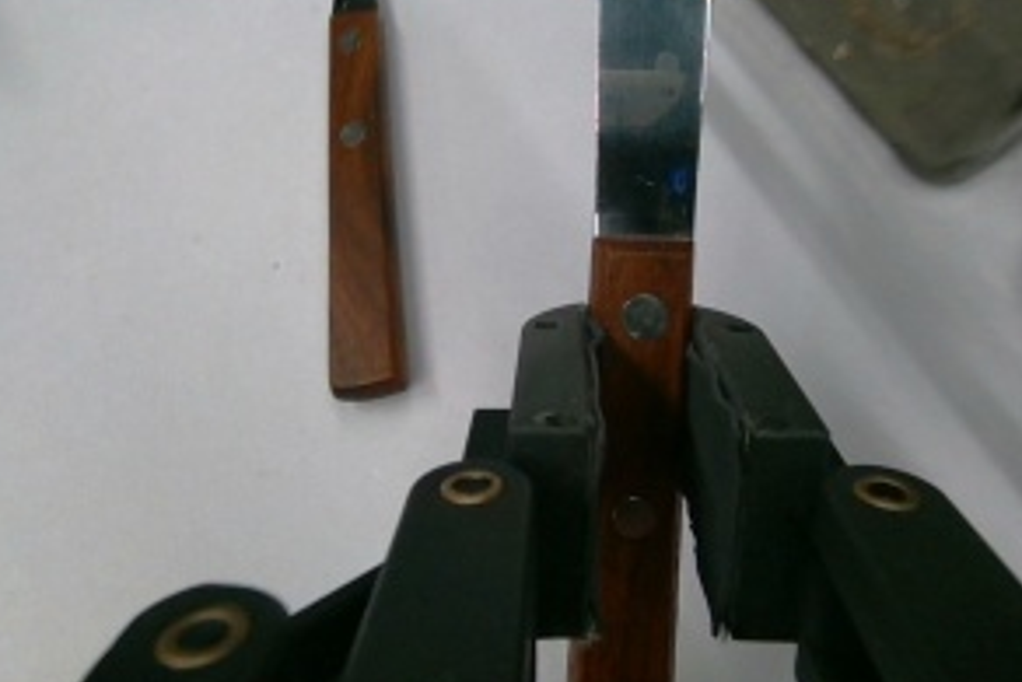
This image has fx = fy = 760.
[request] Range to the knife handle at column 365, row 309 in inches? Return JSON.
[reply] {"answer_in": 6.4}
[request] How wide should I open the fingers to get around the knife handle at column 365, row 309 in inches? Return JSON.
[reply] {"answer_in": 0.6}
